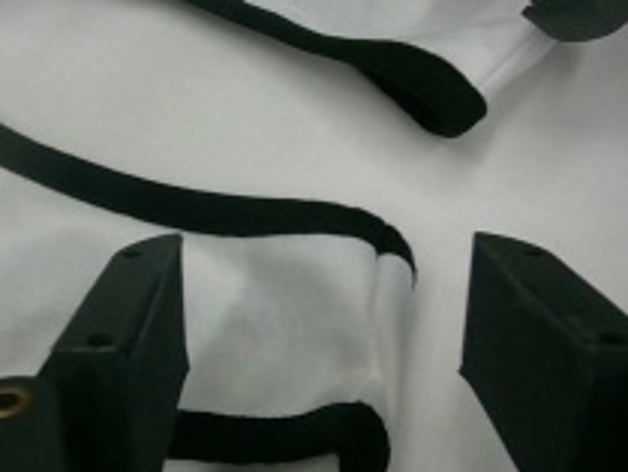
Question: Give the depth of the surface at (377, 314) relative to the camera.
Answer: around 5.4in

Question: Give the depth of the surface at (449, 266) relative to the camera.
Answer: around 5.6in

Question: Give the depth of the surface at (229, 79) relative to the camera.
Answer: around 6.4in

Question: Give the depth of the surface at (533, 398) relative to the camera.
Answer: around 3.1in

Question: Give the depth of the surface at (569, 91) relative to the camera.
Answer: around 6.4in

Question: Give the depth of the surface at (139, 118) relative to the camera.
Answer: around 6.1in

